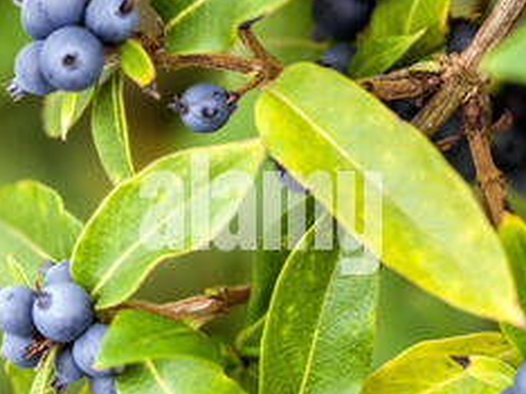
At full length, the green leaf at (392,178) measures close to 39 mm.
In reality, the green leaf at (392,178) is 14 mm wide.
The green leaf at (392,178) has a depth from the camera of 187 mm.
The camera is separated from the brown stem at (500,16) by 207 mm.
